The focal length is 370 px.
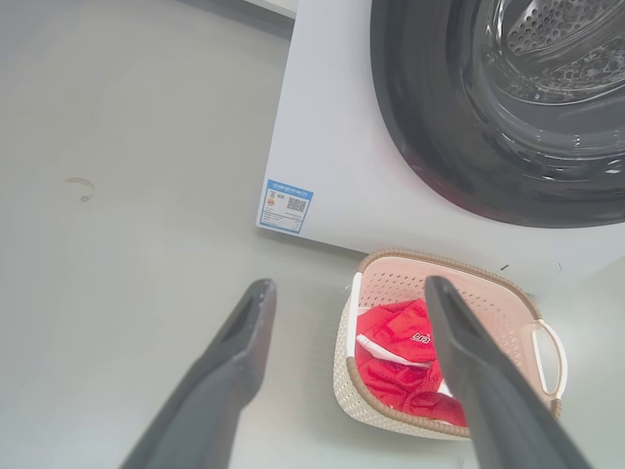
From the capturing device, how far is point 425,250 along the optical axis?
63.2 cm

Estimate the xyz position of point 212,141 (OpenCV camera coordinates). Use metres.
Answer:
(-0.195, -0.182, 0.786)

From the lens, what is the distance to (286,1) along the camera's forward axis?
1.077 m

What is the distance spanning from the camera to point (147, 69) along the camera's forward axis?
2.883 feet

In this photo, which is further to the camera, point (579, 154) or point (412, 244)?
point (412, 244)

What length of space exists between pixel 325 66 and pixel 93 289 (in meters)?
0.435

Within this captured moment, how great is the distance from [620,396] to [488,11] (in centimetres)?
74.8

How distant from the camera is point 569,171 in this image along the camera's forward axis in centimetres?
41.3

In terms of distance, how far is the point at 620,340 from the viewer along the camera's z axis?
0.718 meters

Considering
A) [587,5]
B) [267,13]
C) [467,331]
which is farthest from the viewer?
[267,13]

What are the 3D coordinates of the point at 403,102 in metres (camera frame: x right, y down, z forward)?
(0.094, -0.136, 0.386)

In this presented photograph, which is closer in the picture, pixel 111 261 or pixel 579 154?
pixel 579 154

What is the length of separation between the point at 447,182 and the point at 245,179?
16.45 inches

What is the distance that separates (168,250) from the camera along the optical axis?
0.615m

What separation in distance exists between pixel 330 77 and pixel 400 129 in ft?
0.306

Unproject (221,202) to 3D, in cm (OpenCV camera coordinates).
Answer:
(-16.0, -5.6, 70.0)

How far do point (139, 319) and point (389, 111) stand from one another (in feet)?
1.411

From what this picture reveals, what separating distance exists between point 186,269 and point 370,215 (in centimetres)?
29.8

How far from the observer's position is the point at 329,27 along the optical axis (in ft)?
1.230

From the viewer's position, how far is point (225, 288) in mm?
596

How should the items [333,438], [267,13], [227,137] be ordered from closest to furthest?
[333,438], [227,137], [267,13]

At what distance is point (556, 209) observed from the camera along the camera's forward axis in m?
0.436
